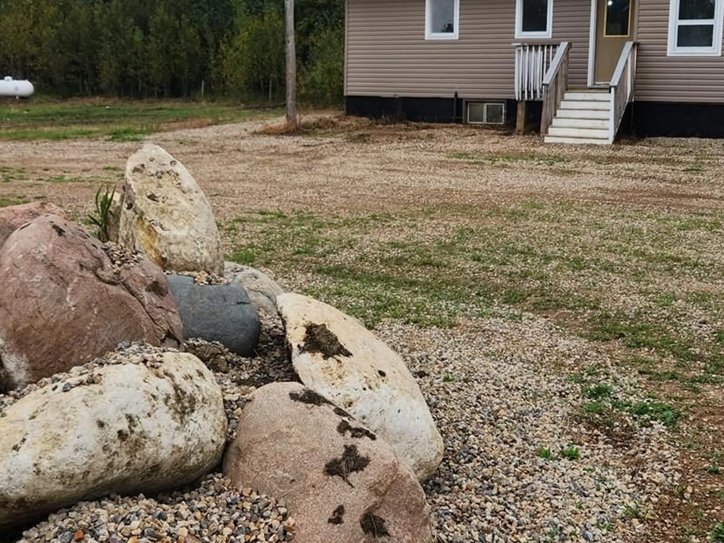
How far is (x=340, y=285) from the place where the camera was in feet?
18.6

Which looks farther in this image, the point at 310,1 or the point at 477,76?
the point at 310,1

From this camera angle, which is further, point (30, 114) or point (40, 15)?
point (40, 15)

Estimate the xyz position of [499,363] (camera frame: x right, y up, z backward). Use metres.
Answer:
(0.72, -0.47, -4.30)

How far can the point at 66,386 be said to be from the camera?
8.08 feet

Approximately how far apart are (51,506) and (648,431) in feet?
7.99

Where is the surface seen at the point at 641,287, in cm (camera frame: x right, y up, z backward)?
(193, -10, -563)

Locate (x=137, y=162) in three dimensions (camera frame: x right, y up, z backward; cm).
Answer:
(-120, 59, -438)

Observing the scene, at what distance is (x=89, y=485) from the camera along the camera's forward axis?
89.5 inches

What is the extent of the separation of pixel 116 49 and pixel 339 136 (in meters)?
13.9

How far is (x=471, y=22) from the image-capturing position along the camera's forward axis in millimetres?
16151

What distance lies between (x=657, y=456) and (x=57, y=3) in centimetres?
2818

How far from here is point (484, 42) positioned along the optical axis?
16.1m

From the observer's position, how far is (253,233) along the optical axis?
718 cm

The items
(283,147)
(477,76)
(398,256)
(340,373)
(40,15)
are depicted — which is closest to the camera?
(340,373)

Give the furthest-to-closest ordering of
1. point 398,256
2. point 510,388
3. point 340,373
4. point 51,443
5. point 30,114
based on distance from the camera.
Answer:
point 30,114 → point 398,256 → point 510,388 → point 340,373 → point 51,443

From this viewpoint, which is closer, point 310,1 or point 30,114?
point 30,114

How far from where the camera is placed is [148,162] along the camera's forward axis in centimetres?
438

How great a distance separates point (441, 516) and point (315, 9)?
1045 inches

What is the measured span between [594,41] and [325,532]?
1436 centimetres

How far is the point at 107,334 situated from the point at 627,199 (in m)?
7.10

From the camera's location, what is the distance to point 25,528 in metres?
2.29

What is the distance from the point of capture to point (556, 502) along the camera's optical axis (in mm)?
3053
